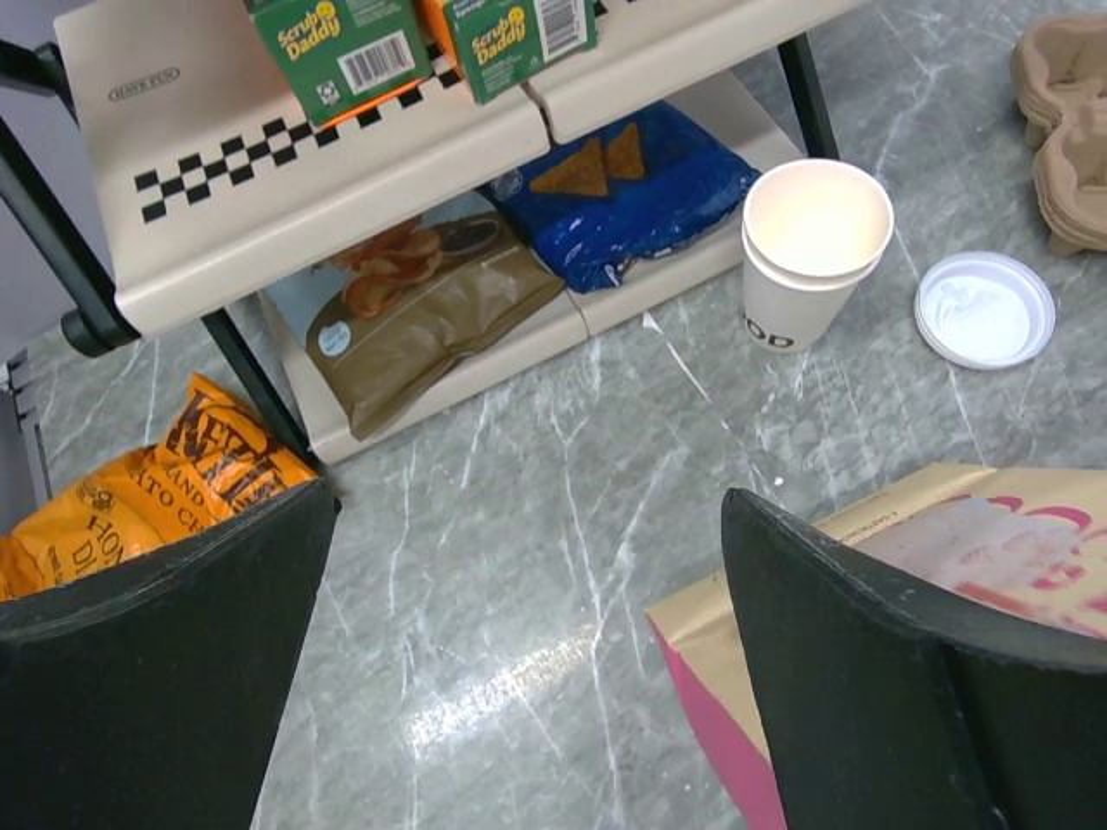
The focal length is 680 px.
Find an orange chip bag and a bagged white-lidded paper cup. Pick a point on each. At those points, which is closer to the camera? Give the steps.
Orange chip bag: pixel (217, 466), depth ≈ 48.0 cm
Bagged white-lidded paper cup: pixel (817, 215), depth ≈ 42.1 cm
Compare the depths: 42.1 < 48.0
Closer: bagged white-lidded paper cup
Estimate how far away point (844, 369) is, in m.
0.507
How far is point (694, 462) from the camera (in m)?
0.494
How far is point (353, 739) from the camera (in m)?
0.453
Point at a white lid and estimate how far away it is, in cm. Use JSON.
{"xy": [986, 312], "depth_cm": 49.8}
